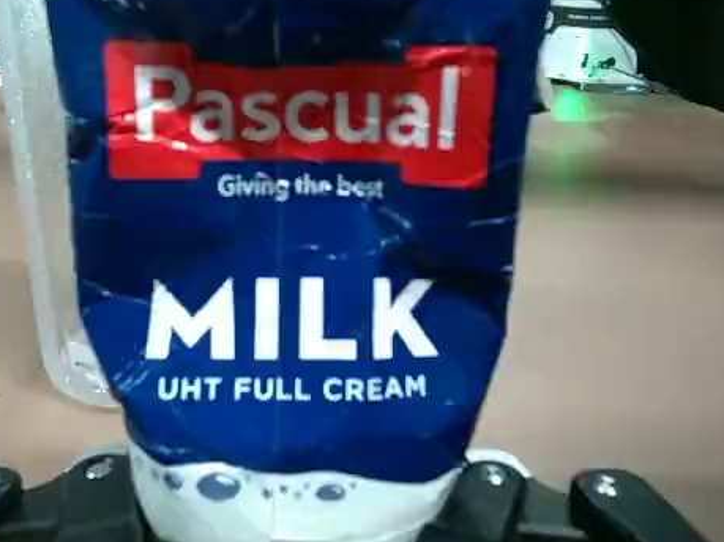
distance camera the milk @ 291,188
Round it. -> 7cm.
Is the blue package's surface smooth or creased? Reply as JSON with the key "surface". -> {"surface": "creased"}
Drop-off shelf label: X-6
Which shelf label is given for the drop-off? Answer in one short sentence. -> The drop-off shelf label is X-6.
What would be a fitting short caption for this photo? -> Pascual milk package at a robot gripper
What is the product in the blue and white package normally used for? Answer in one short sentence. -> It is normally drunk or added to drinks, cereal and cooking.
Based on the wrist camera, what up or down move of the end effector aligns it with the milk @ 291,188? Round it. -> Up 6cm.
